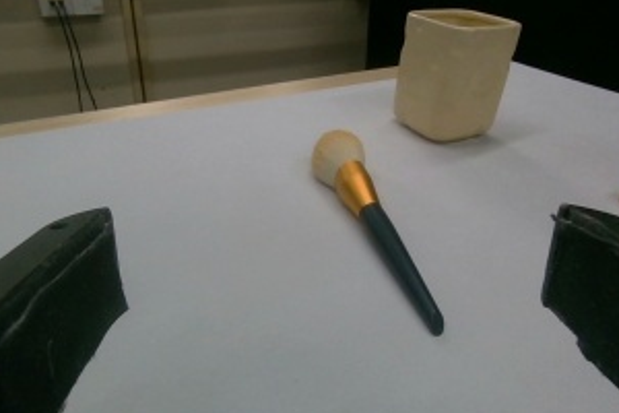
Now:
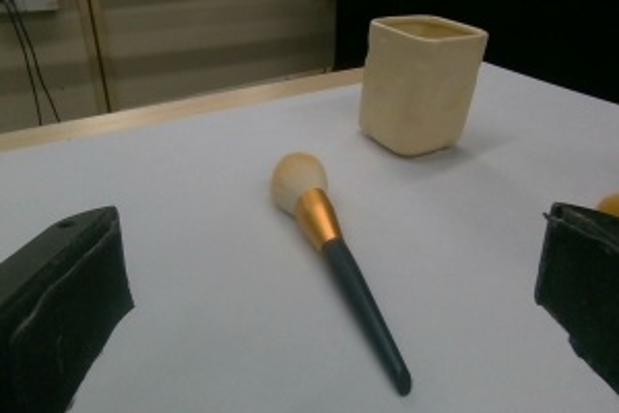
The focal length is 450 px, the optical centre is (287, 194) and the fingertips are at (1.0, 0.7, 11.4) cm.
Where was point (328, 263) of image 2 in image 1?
[366, 226]
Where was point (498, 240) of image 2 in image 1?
[527, 216]
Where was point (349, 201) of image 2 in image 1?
[384, 178]
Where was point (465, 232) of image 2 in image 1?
[495, 208]
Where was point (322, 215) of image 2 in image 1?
[361, 184]
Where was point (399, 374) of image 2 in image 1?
[432, 316]
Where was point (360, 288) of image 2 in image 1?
[396, 246]
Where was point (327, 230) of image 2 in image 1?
[364, 196]
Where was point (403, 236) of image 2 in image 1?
[436, 208]
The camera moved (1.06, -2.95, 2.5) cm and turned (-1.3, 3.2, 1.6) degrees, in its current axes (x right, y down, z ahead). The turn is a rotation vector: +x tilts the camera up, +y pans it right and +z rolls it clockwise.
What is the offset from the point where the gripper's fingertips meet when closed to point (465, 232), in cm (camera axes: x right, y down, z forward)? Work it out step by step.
Match in image 1: (495, 208)
Lens distortion: small
With the camera's turn undone = (495, 208) rotated by (1.3, -3.2, -1.6) degrees = (465, 192)
Parallax in y = 192 − 232 = -40 px
Pixels from centre = 192 − 194 = -2 px
Depth = (focal length × move down − pixels from centre × move ahead) ÷ parallax = (450 × (-2.95) − (-2) × 2.5) ÷ (-40) = (-1327.5 − (-5)) ÷ (-40) = -1322.5 ÷ (-40) = 33.1 cm
Right of the camera = (x − centre x) × depth ÷ focal length = (465 − 287) × 33.1 ÷ 450 = 13.1 cm
Down from the camera = (y − centre y) × depth ÷ focal length = (232 − 194) × 33.1 ÷ 450 = 2.8 cm
From the fingertips = (right, down, depth) − fingertips = (13.1, 2.8, 33.1) − (1.0, 0.7, 11.4) = (12.1, 2.1, 21.7) cm
Between the fingers? no
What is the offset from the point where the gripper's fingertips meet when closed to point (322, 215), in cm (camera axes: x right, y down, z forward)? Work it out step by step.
Match in image 1: (361, 184)
Lens distortion: small
With the camera's turn undone = (361, 184) rotated by (1.3, -3.2, -1.6) degrees = (335, 172)
Parallax in y = 172 − 215 = -43 px
Pixels from centre = 172 − 194 = -22 px
Depth = (focal length × move down − pixels from centre × move ahead) ÷ parallax = (450 × (-2.95) − (-22) × 2.5) ÷ (-43) = (-1327.5 − (-55)) ÷ (-43) = -1272.5 ÷ (-43) = 29.6 cm
Right of the camera = (x − centre x) × depth ÷ focal length = (322 − 287) × 29.6 ÷ 450 = 2.3 cm
Down from the camera = (y − centre y) × depth ÷ focal length = (215 − 194) × 29.6 ÷ 450 = 1.4 cm
From the fingertips = (right, down, depth) − fingertips = (2.3, 1.4, 29.6) − (1.0, 0.7, 11.4) = (1.3, 0.7, 18.2) cm
Between the fingers? no
